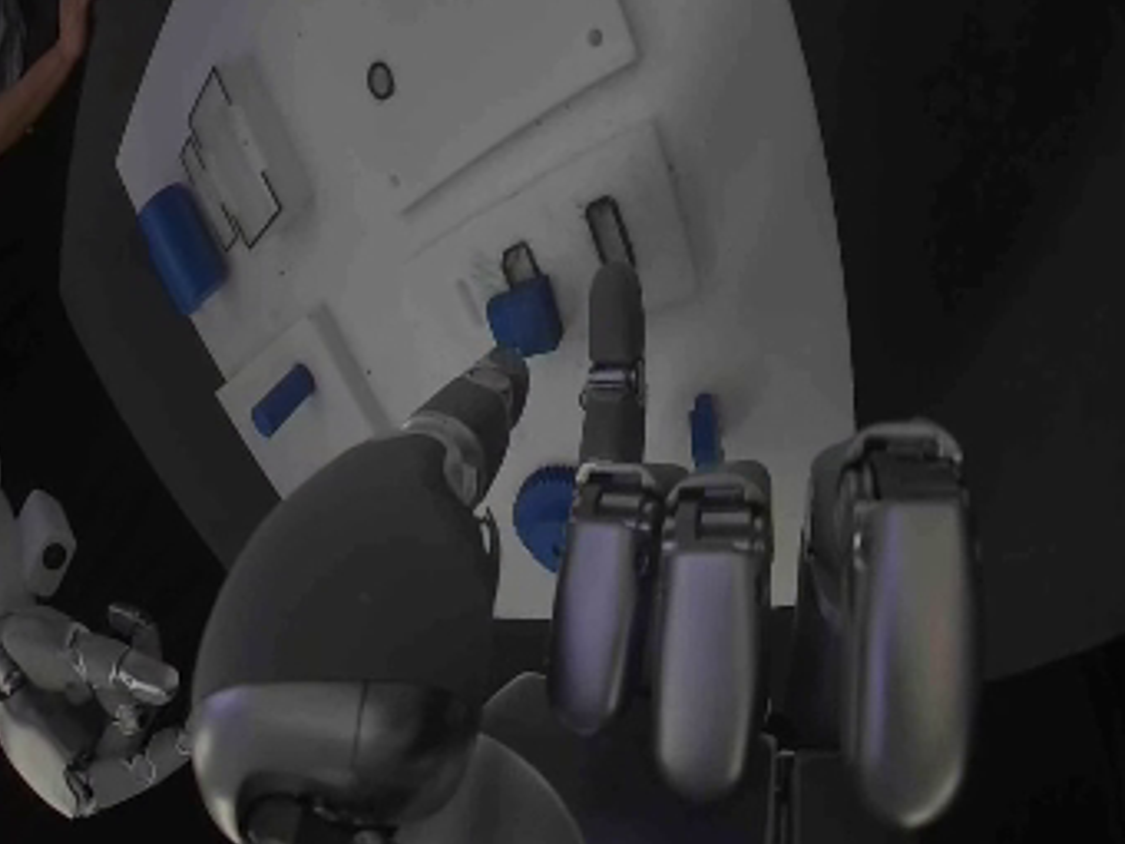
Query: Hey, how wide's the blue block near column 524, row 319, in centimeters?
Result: 2.6 cm
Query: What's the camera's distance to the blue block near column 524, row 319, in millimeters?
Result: 162 mm
